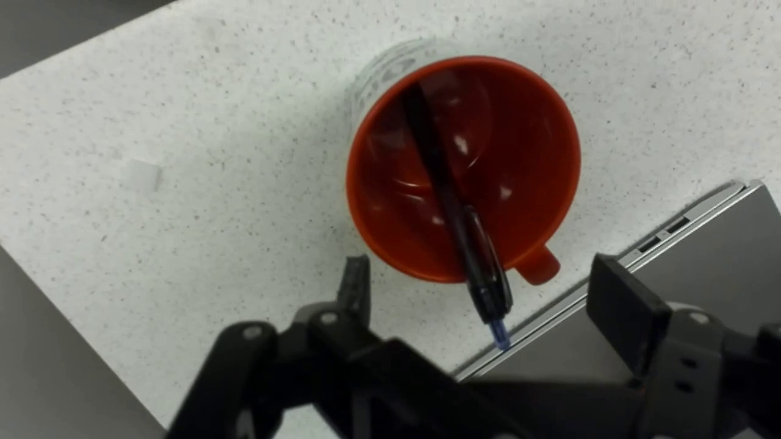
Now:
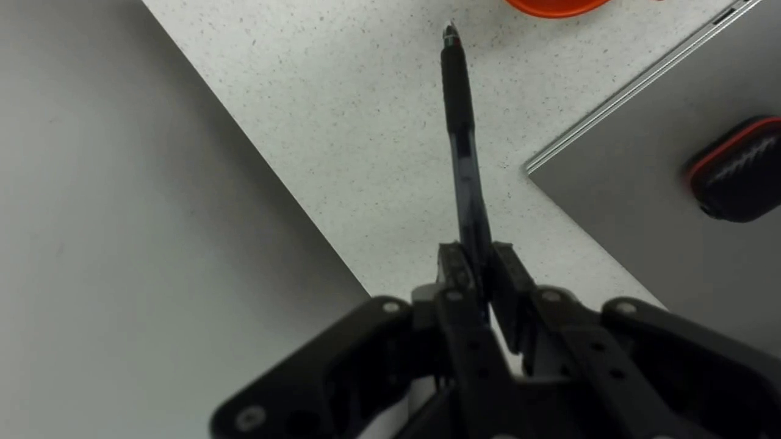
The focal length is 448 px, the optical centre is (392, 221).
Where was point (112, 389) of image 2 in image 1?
out of view
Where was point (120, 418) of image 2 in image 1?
out of view
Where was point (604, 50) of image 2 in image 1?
hidden
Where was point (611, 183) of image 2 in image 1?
hidden
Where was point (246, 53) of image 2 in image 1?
[92, 249]
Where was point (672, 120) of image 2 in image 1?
[604, 344]
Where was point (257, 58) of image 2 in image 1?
[107, 256]
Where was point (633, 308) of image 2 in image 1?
on the gripper
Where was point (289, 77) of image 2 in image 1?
[151, 279]
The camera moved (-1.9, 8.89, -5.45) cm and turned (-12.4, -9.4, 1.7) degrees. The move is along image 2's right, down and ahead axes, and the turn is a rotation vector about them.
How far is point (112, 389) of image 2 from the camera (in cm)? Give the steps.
Same point in image 1: out of view, so can't triangulate
Depth by eye ≈ 37.3 cm
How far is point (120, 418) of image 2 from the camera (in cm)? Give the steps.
Same point in image 1: out of view, so can't triangulate
Depth by eye ≈ 37.5 cm
